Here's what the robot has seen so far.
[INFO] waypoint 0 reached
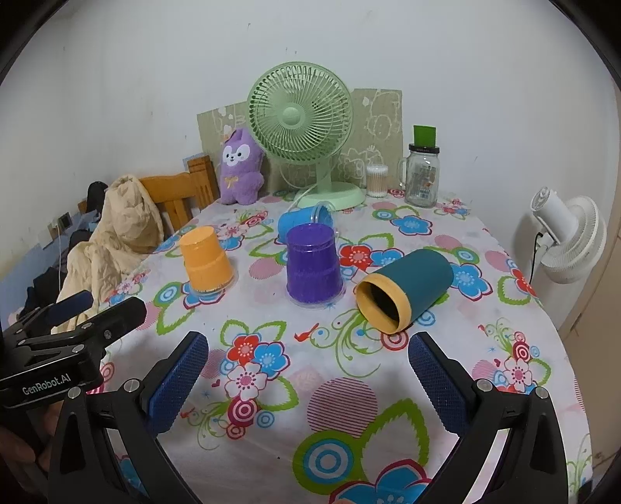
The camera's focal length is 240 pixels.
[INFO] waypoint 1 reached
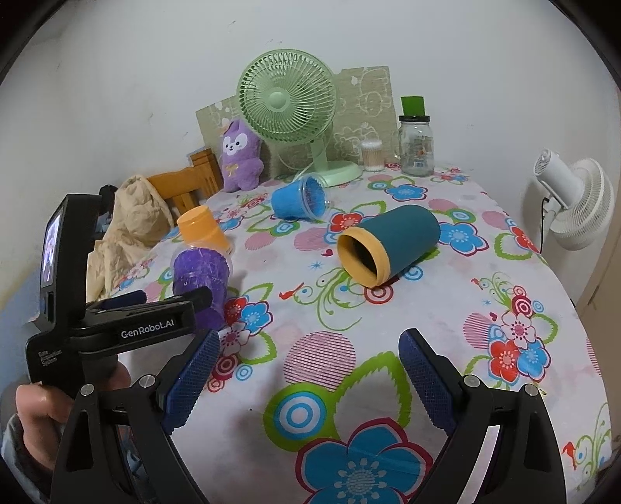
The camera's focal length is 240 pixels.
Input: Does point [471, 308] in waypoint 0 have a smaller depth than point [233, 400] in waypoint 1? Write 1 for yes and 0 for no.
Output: 0
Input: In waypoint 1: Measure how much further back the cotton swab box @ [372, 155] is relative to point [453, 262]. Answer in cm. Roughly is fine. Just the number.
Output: 30
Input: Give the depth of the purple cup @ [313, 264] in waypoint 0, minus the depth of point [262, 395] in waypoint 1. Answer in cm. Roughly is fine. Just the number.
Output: 9
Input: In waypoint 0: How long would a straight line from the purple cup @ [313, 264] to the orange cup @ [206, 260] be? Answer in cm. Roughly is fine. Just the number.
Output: 14
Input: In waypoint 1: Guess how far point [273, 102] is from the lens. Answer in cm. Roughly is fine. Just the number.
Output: 38
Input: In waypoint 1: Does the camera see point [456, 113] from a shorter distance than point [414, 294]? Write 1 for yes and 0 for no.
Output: 0
